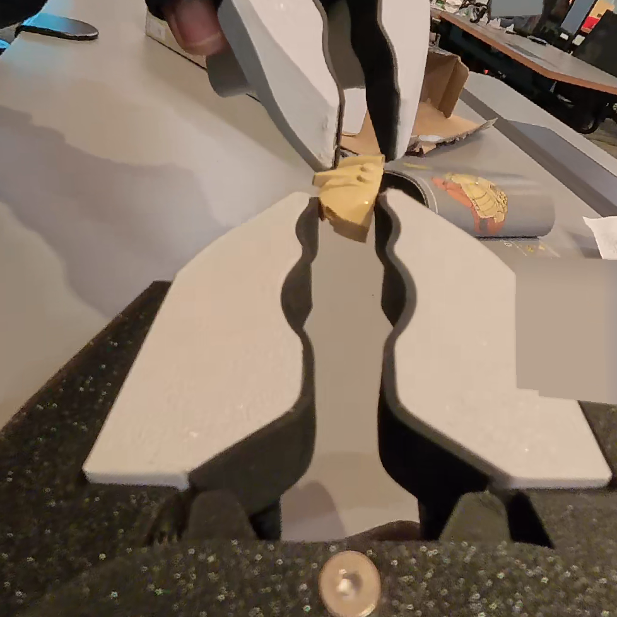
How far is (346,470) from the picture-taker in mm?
215

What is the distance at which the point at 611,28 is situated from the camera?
2745mm

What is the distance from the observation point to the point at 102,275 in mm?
266

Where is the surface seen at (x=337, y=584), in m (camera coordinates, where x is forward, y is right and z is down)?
(0.057, 0.004, 0.027)

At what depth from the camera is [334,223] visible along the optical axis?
13.6 centimetres

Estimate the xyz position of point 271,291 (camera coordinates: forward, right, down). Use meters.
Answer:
(0.094, -0.006, -0.005)

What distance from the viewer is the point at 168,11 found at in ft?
0.48

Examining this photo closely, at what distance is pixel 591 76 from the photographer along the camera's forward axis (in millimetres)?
2379

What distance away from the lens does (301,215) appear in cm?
11.3

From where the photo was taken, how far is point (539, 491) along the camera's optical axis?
0.07m

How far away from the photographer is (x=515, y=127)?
678 mm

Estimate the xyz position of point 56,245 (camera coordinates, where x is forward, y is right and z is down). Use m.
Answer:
(0.275, -0.130, -0.038)
